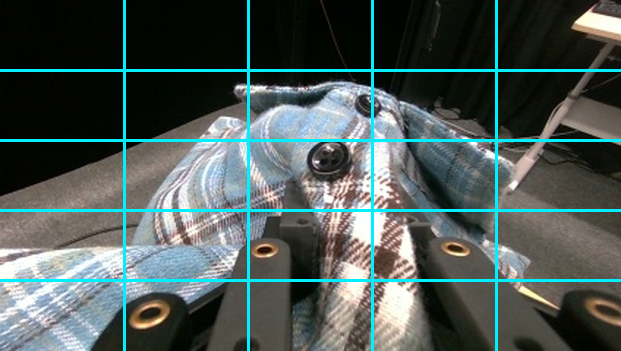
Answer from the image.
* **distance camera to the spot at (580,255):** 126.5 cm
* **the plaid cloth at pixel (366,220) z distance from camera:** 8.1 cm
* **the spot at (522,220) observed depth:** 138.7 cm
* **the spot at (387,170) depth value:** 9.3 cm
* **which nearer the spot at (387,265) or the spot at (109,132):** the spot at (387,265)
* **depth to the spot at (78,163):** 123.1 cm
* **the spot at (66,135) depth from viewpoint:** 114.2 cm
